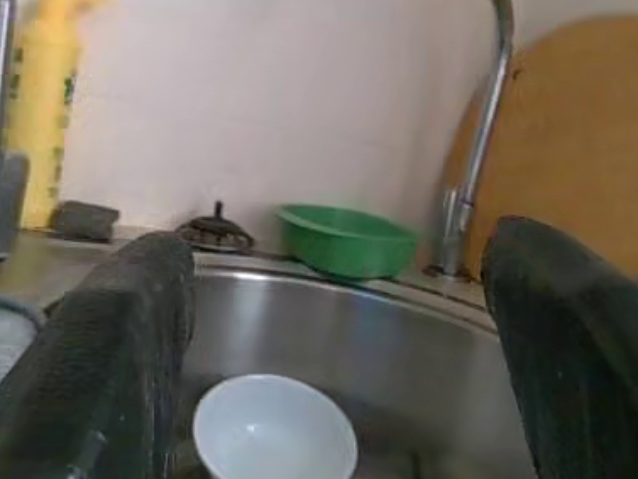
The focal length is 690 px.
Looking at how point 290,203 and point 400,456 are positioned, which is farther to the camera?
point 290,203

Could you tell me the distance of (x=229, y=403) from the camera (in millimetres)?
586

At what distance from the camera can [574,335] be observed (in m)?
0.074

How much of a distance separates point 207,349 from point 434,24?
43.6 cm

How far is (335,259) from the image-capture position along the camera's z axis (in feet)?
2.015

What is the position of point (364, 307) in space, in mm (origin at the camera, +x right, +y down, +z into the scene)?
(40, 59, 611)

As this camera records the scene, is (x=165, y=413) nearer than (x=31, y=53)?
Yes

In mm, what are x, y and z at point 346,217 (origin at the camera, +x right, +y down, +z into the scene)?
(29, -24, 741)

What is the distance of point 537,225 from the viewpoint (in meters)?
0.100

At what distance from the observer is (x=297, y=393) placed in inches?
23.90

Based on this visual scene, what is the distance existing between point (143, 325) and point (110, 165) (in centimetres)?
57.2

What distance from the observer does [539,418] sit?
0.085 meters

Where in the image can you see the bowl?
(276, 439)

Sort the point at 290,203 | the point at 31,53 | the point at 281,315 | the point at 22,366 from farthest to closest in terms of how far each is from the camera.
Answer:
the point at 290,203 → the point at 281,315 → the point at 31,53 → the point at 22,366

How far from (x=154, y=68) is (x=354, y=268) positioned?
255mm

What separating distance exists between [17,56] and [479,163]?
0.444 meters

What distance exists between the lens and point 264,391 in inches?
23.69

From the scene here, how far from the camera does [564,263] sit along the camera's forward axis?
0.278ft
